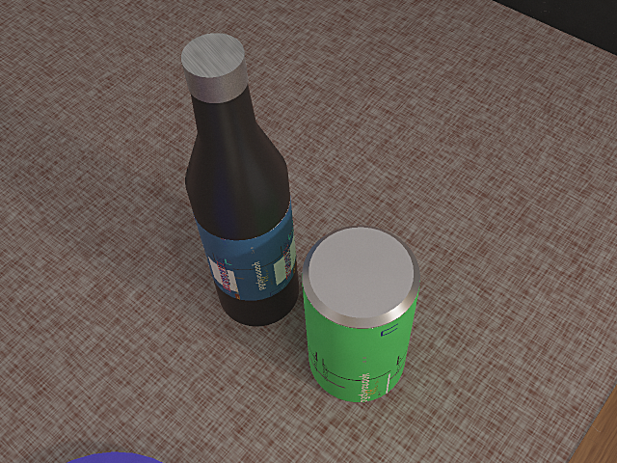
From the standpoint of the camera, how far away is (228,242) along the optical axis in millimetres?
420

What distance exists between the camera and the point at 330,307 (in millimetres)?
383

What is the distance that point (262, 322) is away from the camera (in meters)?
0.509

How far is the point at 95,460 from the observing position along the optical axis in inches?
17.69

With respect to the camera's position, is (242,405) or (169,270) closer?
(242,405)

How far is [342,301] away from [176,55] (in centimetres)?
37.8

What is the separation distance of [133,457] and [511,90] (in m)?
0.434

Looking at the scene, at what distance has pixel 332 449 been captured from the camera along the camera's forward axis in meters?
0.463

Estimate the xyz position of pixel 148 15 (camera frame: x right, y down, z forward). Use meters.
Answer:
(-0.157, -0.212, 0.703)

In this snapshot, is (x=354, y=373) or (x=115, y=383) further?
(x=115, y=383)

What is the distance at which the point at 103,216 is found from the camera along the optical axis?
1.875 ft

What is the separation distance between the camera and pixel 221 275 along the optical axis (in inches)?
18.19

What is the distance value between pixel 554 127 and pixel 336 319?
0.325 m

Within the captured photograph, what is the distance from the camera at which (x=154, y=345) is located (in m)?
0.508

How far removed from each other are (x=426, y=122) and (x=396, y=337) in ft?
0.869

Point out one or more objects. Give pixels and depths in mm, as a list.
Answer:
- can [359,311]: 381 mm

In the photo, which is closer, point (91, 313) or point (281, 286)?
point (281, 286)

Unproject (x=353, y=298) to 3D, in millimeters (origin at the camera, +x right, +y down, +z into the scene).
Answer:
(24, 36, 386)
